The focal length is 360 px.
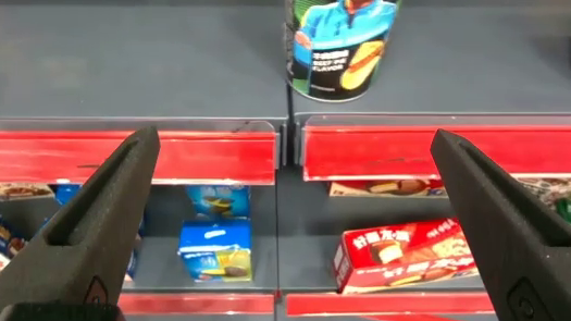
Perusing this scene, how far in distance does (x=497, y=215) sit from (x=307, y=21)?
14.9cm

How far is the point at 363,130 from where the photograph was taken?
23.7 cm

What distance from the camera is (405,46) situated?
272 mm

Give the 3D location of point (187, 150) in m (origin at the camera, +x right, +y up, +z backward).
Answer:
(-0.067, 0.007, -0.240)

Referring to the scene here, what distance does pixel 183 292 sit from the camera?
0.528m

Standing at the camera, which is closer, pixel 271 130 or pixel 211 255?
pixel 271 130

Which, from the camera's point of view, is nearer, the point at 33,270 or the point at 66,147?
the point at 33,270

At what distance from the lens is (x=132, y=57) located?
0.266m

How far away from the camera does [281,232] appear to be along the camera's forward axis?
57.1 cm

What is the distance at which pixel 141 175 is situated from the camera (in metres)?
0.104

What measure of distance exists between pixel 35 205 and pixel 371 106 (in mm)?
559

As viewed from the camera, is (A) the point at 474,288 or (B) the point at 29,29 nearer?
(B) the point at 29,29

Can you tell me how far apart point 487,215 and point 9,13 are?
385 mm

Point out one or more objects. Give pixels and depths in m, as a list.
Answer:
- red shelf rail [198, 156]: 0.242 m

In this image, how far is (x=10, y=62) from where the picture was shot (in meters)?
0.261

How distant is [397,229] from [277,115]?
0.320 m

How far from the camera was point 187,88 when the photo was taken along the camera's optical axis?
0.248 meters

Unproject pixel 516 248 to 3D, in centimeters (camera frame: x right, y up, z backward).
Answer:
(5.2, -2.0, -8.3)
